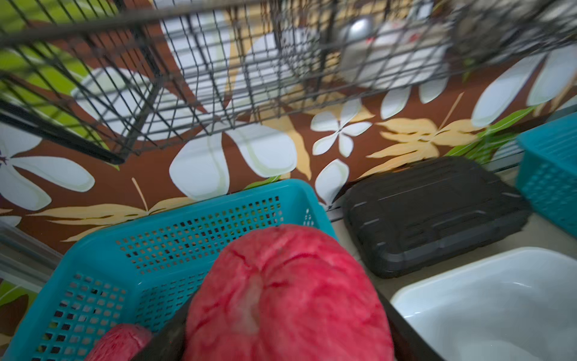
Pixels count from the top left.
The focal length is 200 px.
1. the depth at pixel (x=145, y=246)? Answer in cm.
Pixel (x=145, y=246) sits about 31.1 centimeters away.
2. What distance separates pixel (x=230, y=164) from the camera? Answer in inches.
The depth is 11.7 inches.
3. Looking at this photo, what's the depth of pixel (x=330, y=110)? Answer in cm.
Estimated at 28.1 centimeters.
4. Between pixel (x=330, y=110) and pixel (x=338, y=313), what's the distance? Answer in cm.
Best guess: 26.2 centimeters.
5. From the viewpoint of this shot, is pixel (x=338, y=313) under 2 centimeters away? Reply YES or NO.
NO.
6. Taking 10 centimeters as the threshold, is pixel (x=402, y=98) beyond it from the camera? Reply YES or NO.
YES.
